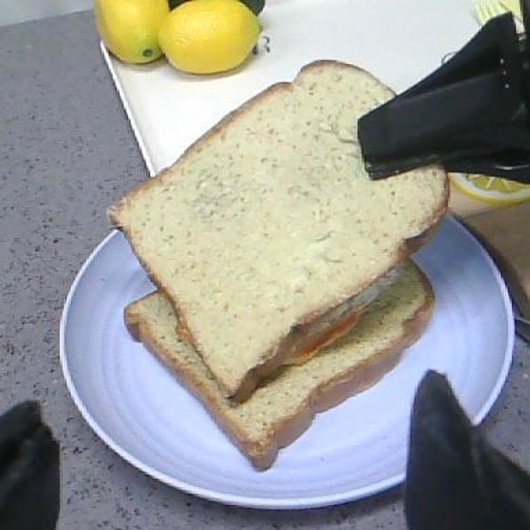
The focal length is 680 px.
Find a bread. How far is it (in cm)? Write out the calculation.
Location: (265, 230)
Edge pixels: (221, 121), (357, 313)
Size in the image = √((357 - 221)² + (313 - 121)²) = 235 px
Physical size ≈ 11.1 cm
Distance = focal length · physical size / size in the image = 680 · 11.1 / 235 = 32.1 cm
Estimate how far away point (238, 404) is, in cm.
31.1
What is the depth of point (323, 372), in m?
0.320
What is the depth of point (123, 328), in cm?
37.2
